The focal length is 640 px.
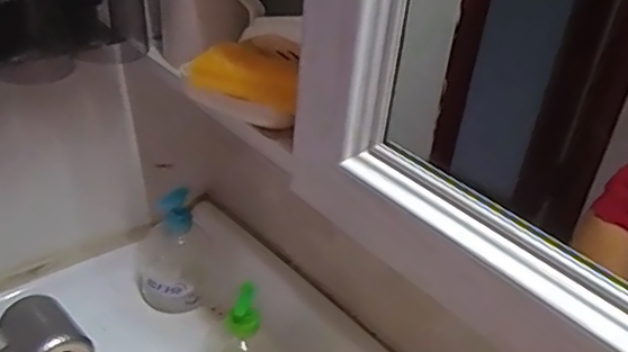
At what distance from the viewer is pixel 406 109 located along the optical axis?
1.118 meters

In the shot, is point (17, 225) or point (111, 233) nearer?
point (17, 225)

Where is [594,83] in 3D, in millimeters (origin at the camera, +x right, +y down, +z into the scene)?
(753, -245, 1790)

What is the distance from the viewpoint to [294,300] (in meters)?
0.871

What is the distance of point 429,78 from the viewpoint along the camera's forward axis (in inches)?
43.33

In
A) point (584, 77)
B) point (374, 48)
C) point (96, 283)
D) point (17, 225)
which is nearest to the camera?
point (374, 48)

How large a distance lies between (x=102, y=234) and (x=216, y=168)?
169 mm

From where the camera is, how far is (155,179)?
0.825 meters

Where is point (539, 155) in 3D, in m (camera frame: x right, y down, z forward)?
(0.667, -0.057, 1.950)

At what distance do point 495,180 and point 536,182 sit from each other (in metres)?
0.117

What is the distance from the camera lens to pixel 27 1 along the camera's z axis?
544 millimetres

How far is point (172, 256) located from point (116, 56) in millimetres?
255

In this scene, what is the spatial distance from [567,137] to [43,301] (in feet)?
5.256

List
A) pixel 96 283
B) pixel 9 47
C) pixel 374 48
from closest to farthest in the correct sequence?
pixel 374 48 < pixel 9 47 < pixel 96 283

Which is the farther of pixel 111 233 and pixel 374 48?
pixel 111 233

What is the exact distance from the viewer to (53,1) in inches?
22.27

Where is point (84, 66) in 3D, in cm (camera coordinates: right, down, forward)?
(-21.5, -10.2, 59.6)

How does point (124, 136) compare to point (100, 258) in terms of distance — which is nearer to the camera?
point (124, 136)

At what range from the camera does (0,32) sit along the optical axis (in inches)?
21.81

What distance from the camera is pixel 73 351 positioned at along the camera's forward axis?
651mm

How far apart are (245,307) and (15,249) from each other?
1.116ft

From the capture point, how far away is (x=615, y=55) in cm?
174.4

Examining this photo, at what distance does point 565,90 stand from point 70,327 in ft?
5.100
